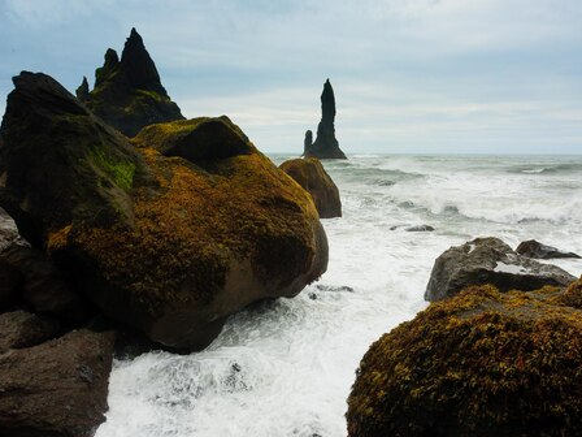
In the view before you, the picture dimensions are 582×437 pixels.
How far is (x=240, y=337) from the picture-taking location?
23.7 ft

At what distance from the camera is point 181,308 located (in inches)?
251

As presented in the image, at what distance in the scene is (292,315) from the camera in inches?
314

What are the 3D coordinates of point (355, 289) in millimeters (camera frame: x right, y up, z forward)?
(1377, -1506, 9353)

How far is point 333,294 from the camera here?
907cm

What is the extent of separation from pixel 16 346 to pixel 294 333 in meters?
3.86

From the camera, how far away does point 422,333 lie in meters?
3.40

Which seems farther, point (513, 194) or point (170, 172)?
point (513, 194)

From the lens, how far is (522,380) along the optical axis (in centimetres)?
275

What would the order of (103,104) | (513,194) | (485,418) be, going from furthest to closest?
(103,104) > (513,194) > (485,418)

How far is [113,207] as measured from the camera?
22.8ft

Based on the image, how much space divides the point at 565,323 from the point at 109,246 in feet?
19.1

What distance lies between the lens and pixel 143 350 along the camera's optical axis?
6.66m

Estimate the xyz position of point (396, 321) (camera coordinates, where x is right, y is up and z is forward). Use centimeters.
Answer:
(186, -181, 766)

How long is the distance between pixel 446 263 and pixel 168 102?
156ft

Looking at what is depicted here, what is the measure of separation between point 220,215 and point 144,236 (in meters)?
1.36

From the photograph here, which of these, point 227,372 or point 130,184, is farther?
point 130,184

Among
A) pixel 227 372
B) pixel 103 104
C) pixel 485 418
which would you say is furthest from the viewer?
pixel 103 104

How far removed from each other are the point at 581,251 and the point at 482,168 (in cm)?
4779

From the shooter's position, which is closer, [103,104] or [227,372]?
[227,372]

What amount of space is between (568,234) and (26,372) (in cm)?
1775

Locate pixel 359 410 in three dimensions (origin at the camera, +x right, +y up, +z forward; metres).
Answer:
(0.53, -1.49, 3.44)

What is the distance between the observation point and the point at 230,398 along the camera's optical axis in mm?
5569
